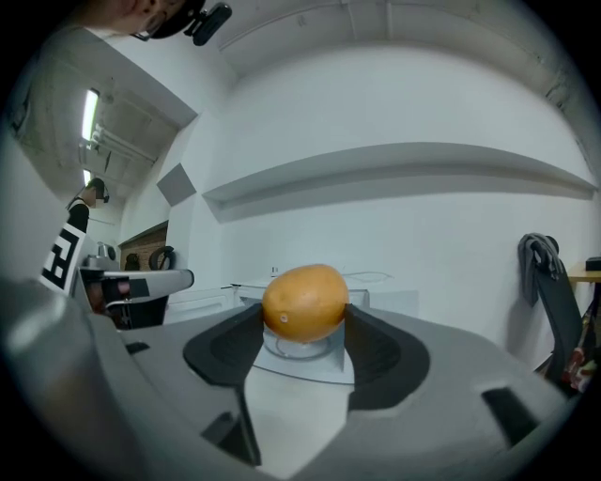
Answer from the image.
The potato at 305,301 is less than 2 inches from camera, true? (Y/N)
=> N
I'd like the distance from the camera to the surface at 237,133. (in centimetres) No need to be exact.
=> 73 centimetres
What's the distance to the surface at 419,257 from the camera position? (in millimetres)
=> 467 millimetres
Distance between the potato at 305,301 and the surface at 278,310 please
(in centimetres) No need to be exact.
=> 2 centimetres
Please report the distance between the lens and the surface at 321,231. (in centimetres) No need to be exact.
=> 62 centimetres
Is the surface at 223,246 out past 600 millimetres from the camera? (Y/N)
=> Y
